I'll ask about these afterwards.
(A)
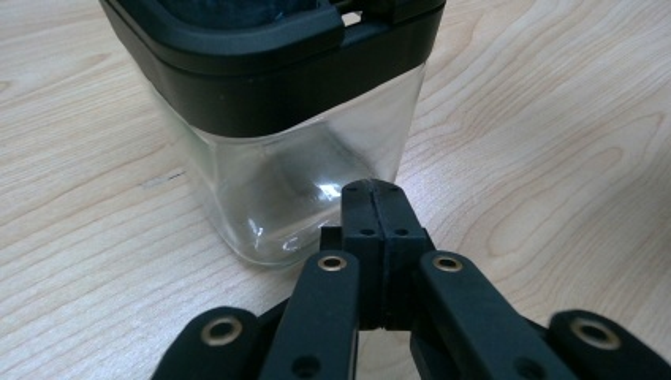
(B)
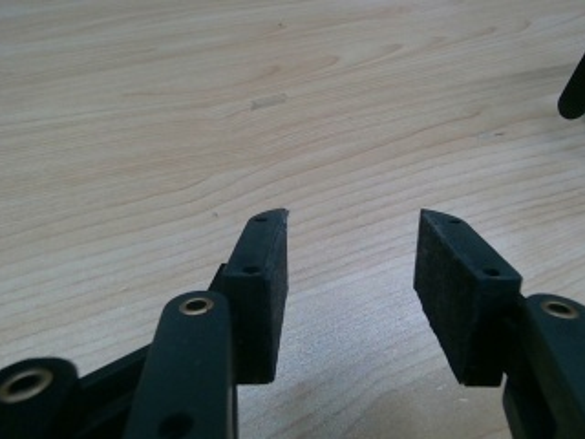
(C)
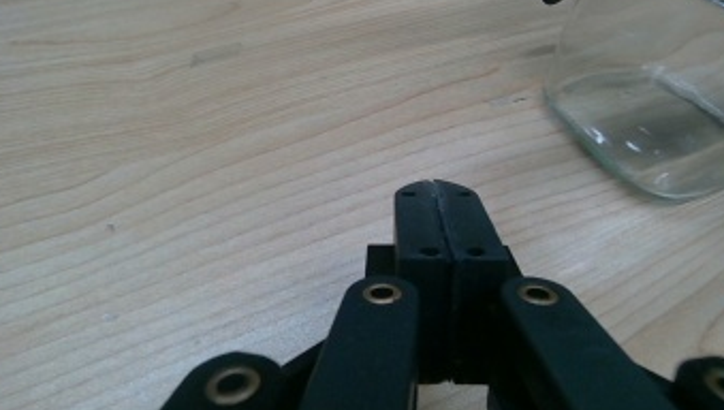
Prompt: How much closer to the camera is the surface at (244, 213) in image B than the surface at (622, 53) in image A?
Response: 60 mm

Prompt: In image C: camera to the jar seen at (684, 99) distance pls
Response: 184 mm

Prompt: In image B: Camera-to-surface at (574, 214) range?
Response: 167 mm

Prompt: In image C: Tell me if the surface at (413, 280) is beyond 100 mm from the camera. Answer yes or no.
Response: No

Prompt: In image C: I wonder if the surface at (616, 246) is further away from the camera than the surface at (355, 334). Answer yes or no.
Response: Yes

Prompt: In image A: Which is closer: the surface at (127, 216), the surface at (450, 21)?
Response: The surface at (127, 216)

